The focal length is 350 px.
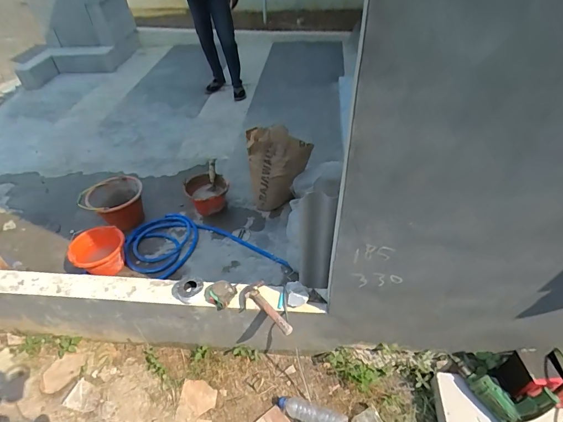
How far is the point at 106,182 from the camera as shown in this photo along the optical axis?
1.822 m

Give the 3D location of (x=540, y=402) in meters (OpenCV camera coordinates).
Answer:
(0.733, 0.542, 1.003)

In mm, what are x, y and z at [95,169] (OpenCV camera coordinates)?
(-1135, -255, 2167)

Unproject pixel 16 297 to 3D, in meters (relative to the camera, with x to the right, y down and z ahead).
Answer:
(-0.895, 0.294, 1.196)

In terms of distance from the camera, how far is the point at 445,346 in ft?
3.947

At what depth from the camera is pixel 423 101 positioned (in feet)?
2.032

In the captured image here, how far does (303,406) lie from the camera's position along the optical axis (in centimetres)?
117.8

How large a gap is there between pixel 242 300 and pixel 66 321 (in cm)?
66.7

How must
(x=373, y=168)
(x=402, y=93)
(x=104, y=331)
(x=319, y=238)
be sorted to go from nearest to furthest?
(x=402, y=93)
(x=373, y=168)
(x=319, y=238)
(x=104, y=331)

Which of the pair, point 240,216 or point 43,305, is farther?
point 240,216

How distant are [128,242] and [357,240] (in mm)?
1368

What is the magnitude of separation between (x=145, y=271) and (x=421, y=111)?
1.502 meters

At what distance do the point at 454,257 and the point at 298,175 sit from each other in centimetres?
102.2

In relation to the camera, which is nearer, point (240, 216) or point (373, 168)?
point (373, 168)

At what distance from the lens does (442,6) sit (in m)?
0.507

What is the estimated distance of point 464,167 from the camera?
71.0 cm

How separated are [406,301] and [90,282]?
102.1 cm

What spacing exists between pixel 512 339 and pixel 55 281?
1.498 metres

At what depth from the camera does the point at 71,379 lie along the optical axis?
1.285m

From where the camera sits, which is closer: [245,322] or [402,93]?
[402,93]

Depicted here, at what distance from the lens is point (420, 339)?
120.3cm

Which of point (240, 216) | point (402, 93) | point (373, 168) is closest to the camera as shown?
point (402, 93)

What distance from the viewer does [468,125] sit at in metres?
0.643
